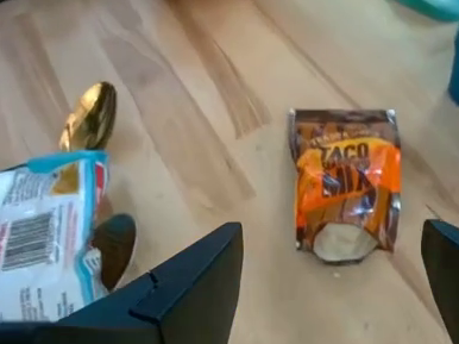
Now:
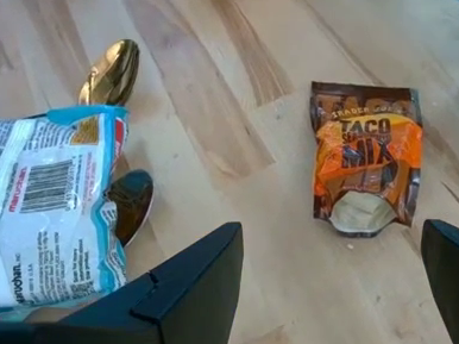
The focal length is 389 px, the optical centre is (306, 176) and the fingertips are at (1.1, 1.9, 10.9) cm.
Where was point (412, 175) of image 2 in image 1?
[392, 200]
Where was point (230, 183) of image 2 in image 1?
[213, 219]
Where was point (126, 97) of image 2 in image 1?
[105, 140]
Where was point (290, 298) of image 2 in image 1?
[279, 332]
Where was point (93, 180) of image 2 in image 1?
[74, 230]
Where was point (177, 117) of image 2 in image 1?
[158, 154]
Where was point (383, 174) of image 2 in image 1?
[362, 202]
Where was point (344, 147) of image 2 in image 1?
[324, 175]
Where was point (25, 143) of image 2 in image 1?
[5, 197]
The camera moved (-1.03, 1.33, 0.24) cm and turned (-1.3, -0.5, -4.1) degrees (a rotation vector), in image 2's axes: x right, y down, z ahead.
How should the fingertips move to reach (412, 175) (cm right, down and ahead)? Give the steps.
Same point in image 1: (392, 200)
Lens distortion: small
With the camera's turn undone = (392, 200) rotated by (1.3, 0.5, 4.1) degrees = (394, 197)
Disparity in y = 197 - 175 = 22 px
Pixels from centre = 197 - 176 = 21 px
Depth = (focal length * move down - pixels from centre * move ahead) / disparity = (389 * 1.33 - 21 * 0.24) / 22 = (517.37 - 5.04) / 22 = 512.33 / 22 = 23.3 cm
Right of the camera = (x - centre x) * depth / focal length = (412 - 306) * 23.3 / 389 = 6.3 cm
Down from the camera = (y - centre y) * depth / focal length = (175 - 176) * 23.3 / 389 = -0.1 cm
From the fingertips = (right, down, depth) - fingertips = (6.3, -0.1, 23.3) - (1.1, 1.9, 10.9) = (5.2, -2.0, 12.4) cm
Between the fingers? no
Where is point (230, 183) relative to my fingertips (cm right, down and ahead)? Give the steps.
Same point in image 1: (213, 219)
Lens distortion: small
With the camera's turn undone = (213, 219) rotated by (1.3, 0.5, 4.1) degrees = (214, 203)
Disparity in y = 203 - 183 = 20 px
Pixels from centre = 203 - 176 = 27 px
Depth = (focal length * move down - pixels from centre * move ahead) / disparity = (389 * 1.33 - 27 * 0.24) / 20 = (517.37 - 6.48) / 20 = 510.89 / 20 = 25.5 cm
Right of the camera = (x - centre x) * depth / focal length = (230 - 306) * 25.5 / 389 = -5.0 cm
Down from the camera = (y - centre y) * depth / focal length = (183 - 176) * 25.5 / 389 = 0.5 cm
From the fingertips = (right, down, depth) - fingertips = (-5.0, 0.5, 25.5) - (1.1, 1.9, 10.9) = (-6.1, -1.4, 14.6) cm
Between the fingers? no
